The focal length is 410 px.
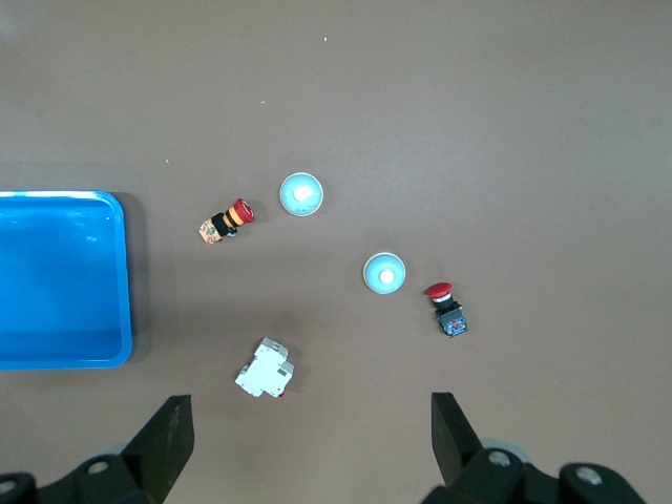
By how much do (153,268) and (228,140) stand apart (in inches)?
8.91

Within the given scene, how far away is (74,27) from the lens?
577 millimetres

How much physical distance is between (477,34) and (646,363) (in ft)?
1.922

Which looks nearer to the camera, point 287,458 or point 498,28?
point 498,28

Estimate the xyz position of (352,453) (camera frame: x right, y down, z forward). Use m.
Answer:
(0.022, 0.328, 0.664)

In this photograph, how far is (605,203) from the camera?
62.2 centimetres

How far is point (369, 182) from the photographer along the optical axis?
2.007 feet

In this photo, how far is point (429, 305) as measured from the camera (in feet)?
2.087

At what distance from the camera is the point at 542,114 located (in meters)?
0.604

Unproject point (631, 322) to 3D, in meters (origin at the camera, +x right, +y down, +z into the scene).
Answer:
(0.470, 0.111, 0.646)

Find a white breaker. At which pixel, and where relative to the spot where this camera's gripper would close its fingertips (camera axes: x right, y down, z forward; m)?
(266, 369), offset (-0.097, 0.112, 0.441)

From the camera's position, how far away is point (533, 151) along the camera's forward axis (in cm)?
61.1

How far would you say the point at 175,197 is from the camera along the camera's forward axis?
0.609 metres

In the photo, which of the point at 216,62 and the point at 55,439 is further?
the point at 55,439

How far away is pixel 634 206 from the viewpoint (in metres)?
0.623

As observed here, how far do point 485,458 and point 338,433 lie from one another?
23.81 inches

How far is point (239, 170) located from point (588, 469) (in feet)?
1.896

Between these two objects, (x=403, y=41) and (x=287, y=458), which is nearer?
(x=403, y=41)
